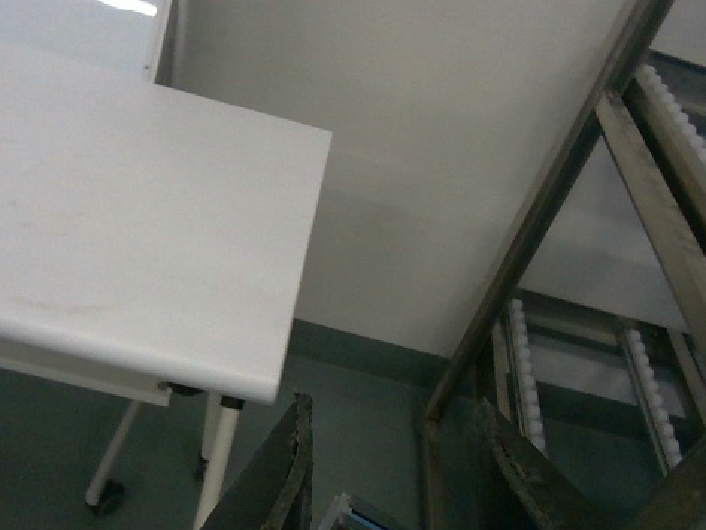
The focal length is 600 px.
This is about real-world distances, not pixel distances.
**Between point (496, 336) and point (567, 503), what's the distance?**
The segment joining point (496, 336) and point (567, 503) has a length of 119.7 cm.

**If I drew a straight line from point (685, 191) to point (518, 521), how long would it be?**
Measured in 3D, the distance from point (685, 191) to point (518, 521) is 78.8 cm.

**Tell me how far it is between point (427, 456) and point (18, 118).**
The segment joining point (427, 456) and point (18, 118) has a length of 100.0 cm.

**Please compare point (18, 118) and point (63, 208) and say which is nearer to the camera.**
Of point (18, 118) and point (63, 208), the camera is closer to point (63, 208).

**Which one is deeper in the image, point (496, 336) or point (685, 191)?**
In terms of distance to the camera, between point (685, 191) and point (496, 336) the larger belongs to point (496, 336).

